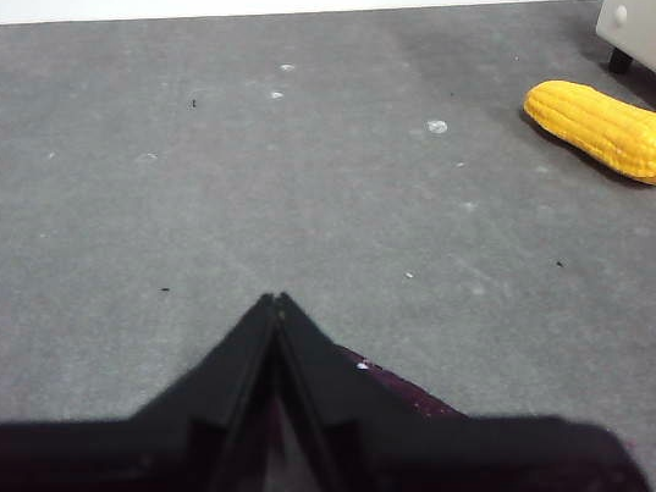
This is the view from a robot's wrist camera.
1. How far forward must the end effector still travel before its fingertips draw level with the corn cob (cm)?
25.8
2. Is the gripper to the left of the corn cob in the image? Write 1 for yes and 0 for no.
1
